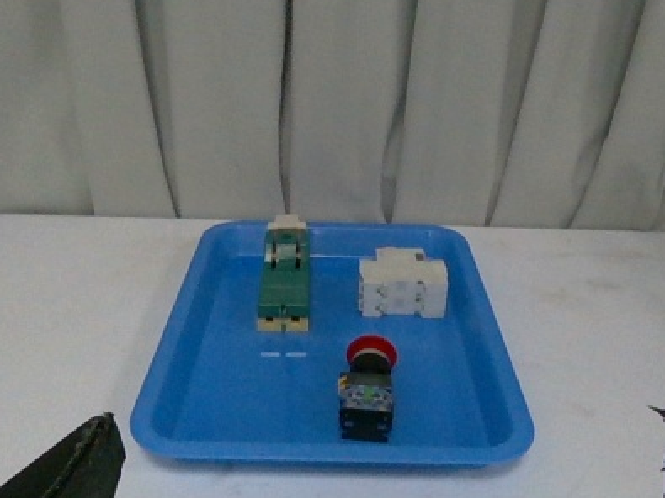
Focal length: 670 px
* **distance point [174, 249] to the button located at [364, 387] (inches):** 12.4
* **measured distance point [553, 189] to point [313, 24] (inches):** 12.2
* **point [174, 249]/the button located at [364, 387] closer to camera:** button located at [364, 387]
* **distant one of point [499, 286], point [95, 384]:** point [499, 286]
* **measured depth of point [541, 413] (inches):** 19.5
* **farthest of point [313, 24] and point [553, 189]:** point [553, 189]
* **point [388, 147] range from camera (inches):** 28.1
